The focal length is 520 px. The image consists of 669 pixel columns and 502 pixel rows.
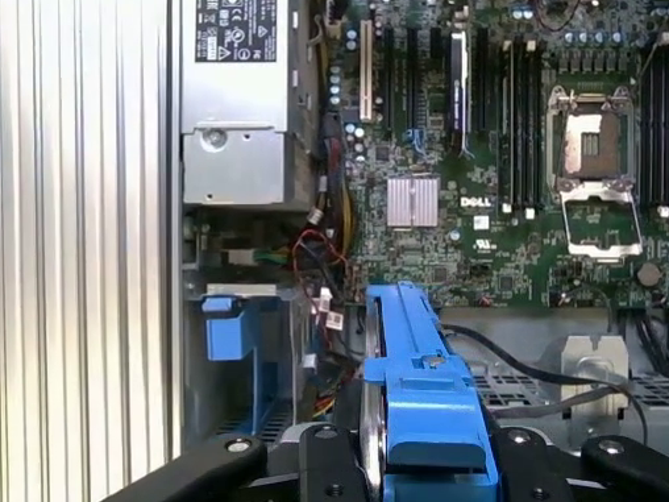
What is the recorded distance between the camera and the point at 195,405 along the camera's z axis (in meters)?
0.364

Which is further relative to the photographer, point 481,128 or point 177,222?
point 481,128

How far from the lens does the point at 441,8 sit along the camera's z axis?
460 millimetres

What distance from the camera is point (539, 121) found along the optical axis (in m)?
0.449

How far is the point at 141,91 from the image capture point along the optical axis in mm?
502

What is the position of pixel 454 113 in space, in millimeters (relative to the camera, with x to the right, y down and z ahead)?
(91, -103, 387)

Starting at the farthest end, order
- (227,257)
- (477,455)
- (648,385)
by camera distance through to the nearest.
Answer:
1. (648,385)
2. (227,257)
3. (477,455)

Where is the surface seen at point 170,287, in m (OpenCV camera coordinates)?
(-0.101, 0.023, 0.328)

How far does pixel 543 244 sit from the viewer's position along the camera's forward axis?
0.455m

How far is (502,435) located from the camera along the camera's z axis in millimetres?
99

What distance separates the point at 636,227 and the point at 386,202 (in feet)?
0.737

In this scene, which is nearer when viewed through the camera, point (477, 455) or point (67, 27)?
point (477, 455)

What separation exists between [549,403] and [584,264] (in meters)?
0.140

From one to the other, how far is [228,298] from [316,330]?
104 millimetres

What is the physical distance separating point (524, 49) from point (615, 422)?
0.313m

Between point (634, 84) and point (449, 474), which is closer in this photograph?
point (449, 474)

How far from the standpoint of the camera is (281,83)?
32.2 centimetres

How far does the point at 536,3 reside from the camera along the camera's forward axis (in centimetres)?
44.5

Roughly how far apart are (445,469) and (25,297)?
0.534 m

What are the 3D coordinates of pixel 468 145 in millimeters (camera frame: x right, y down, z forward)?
(119, -94, 456)

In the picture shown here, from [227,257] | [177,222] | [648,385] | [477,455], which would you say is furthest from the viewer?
[648,385]

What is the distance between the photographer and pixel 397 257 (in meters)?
0.466

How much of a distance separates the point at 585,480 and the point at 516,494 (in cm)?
2.2
